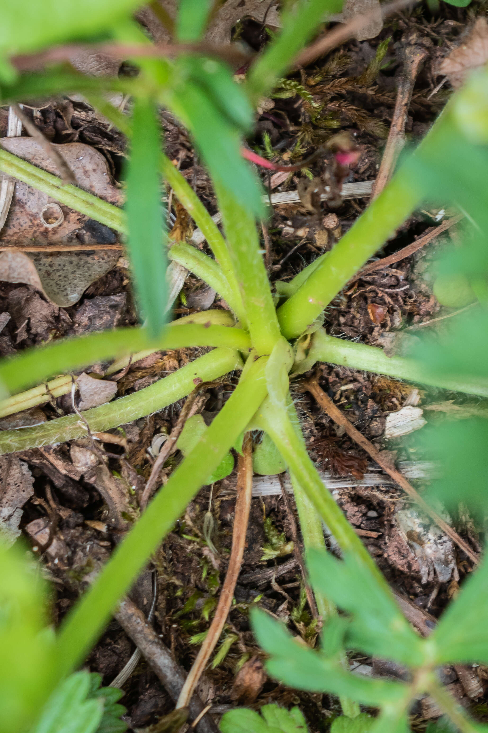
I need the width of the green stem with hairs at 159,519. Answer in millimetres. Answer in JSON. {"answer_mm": 4}
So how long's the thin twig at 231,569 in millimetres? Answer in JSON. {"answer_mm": 49}
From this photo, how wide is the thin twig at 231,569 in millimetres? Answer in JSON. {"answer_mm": 2}
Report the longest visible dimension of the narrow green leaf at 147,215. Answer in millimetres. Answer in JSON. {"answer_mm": 26}
